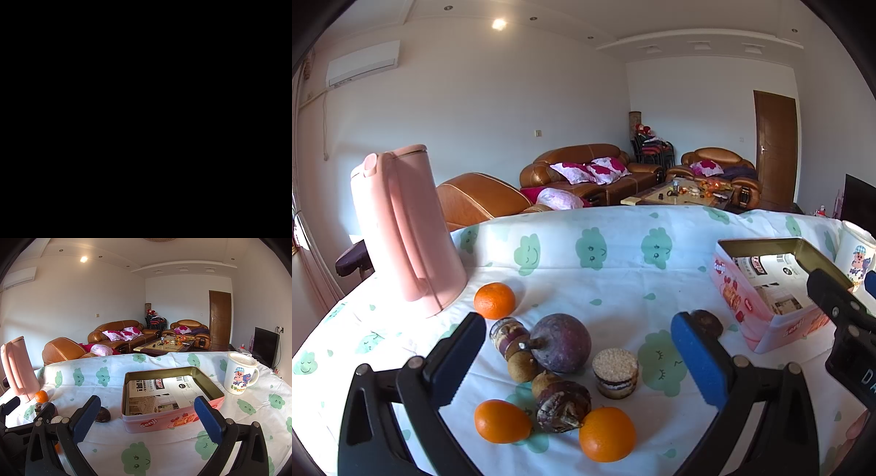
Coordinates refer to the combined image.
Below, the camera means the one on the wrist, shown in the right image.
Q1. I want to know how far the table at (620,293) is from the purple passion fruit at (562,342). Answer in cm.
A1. 12.4 cm.

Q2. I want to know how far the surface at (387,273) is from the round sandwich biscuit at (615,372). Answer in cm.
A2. 22.8 cm.

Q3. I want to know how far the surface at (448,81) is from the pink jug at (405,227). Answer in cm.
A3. 245.1 cm.

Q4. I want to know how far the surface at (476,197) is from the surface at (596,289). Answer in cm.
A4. 103.3 cm.

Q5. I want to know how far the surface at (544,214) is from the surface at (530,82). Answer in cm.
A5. 289.4 cm.

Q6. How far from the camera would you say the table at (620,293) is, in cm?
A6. 25.9 cm.

